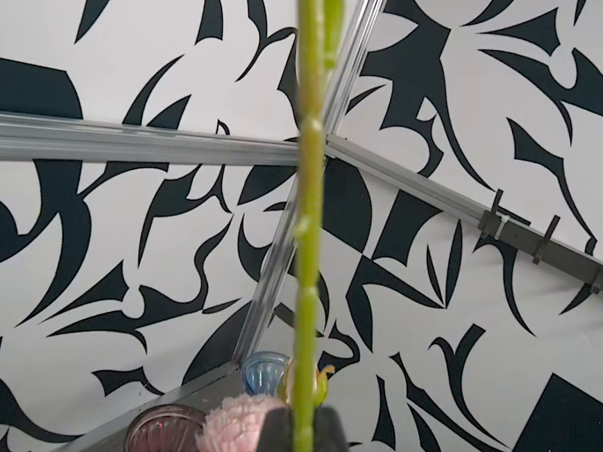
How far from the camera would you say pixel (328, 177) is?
Approx. 0.865 meters
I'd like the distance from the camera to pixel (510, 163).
Approx. 0.701 meters
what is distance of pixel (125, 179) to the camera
Approx. 0.561 meters
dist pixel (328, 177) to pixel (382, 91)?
Approx. 0.176 meters
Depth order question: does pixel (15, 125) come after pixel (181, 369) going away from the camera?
No
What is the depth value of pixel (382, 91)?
Approx. 0.797 meters
